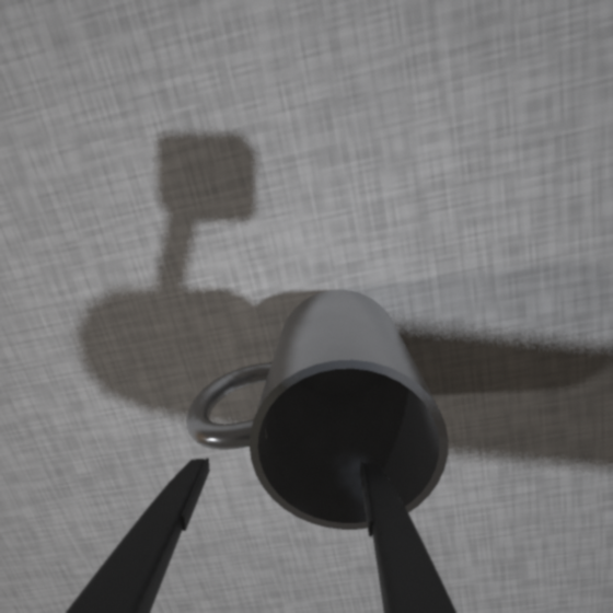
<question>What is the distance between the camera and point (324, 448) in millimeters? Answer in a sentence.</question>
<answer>Looking through the camera, point (324, 448) is about 181 mm away.</answer>
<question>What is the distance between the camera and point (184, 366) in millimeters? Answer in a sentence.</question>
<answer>Looking through the camera, point (184, 366) is about 230 mm away.</answer>
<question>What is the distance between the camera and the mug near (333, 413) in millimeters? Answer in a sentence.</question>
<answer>Looking through the camera, the mug near (333, 413) is about 211 mm away.</answer>
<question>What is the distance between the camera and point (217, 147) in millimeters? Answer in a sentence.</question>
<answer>Looking through the camera, point (217, 147) is about 195 mm away.</answer>
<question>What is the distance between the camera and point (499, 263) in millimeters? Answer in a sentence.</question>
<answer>Looking through the camera, point (499, 263) is about 204 mm away.</answer>
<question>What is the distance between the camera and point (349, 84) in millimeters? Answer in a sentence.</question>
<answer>Looking through the camera, point (349, 84) is about 184 mm away.</answer>
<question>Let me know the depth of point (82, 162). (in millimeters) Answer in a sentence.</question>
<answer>The z-distance from the camera to point (82, 162) is 200 mm.</answer>
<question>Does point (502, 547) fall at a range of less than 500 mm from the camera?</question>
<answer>Yes.</answer>
